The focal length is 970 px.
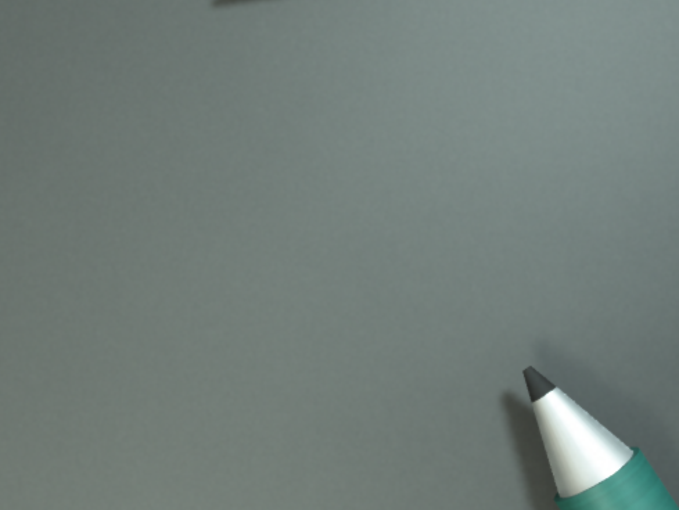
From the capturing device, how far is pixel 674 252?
0.171 meters

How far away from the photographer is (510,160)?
17.4cm

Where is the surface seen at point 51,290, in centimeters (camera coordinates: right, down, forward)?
(-5.1, 0.6, 17.1)

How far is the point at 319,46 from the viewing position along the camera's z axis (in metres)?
0.177

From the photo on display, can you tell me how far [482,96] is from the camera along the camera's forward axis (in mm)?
176

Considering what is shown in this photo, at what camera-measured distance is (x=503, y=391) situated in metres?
0.168

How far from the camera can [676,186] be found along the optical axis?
0.173 m

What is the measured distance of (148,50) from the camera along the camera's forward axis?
0.178 m

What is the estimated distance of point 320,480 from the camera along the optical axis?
0.166m

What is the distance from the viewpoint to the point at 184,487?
16.6 cm

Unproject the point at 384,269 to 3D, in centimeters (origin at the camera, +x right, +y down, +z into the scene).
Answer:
(0.8, 0.3, 17.1)

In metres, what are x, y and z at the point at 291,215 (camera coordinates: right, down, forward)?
(-0.008, -0.007, 0.173)
